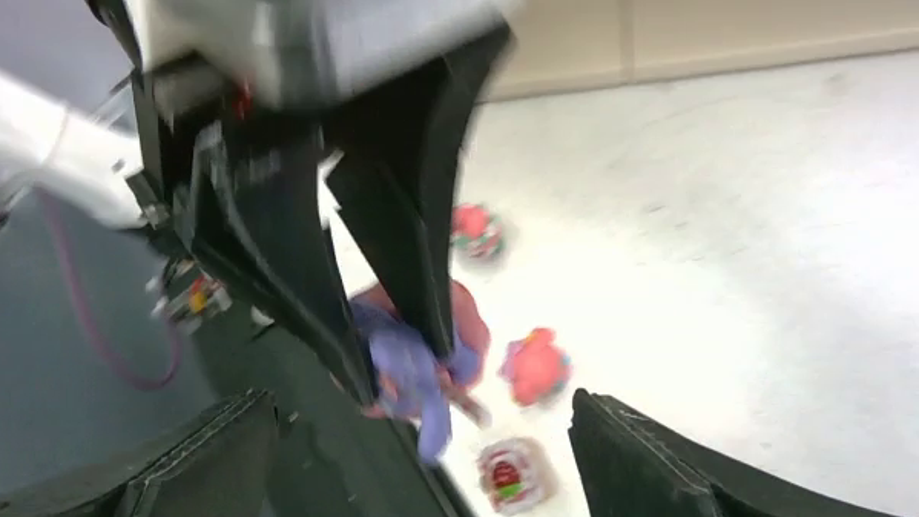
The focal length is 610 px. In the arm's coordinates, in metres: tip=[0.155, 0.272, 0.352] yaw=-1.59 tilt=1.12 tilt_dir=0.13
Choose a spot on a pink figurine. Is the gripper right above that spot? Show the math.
Pink figurine: pixel (536, 367)
Spot straight below the gripper: (550, 408)
Gap right in the picture ≈ -0.004 m
Gap up in the picture ≈ 0.028 m
Picture right, in the arm's axes = (cos(yaw), sin(yaw)) = (cos(-1.59), sin(-1.59)) = (-0.019, -1.000)
Picture up, in the arm's axes = (-sin(yaw), cos(yaw)) = (1.000, -0.019)
Move = gap right * picture right + gap up * picture up = -0.004 * (-0.019, -1.000) + 0.028 * (1.000, -0.019) = (0.028, 0.003) m
New position = tip + move = (0.155, 0.272) + (0.028, 0.003) = (0.183, 0.275) m
Length of the move = sqrt(0.028^2 + 0.003^2) = 0.028 m
Lined up (within 0.02 m)? 0.028 >= 0.02, so no
